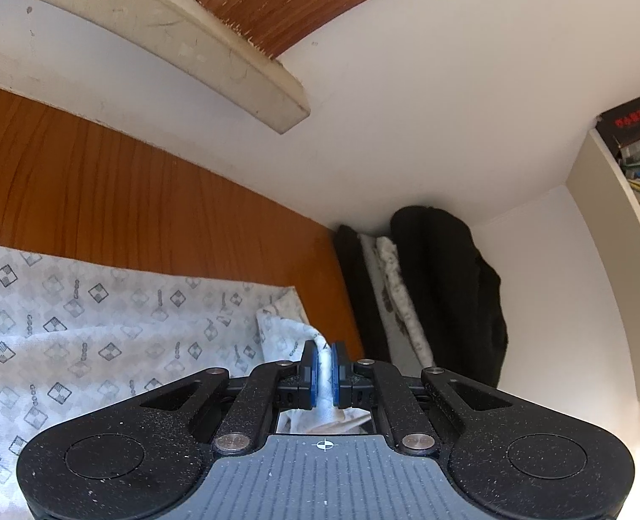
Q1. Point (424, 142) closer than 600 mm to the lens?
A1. Yes

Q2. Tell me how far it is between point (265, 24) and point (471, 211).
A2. Around 497 mm.

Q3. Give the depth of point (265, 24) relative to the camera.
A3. Somewhere near 135 mm.

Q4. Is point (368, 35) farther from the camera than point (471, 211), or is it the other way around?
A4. That would be point (471, 211).

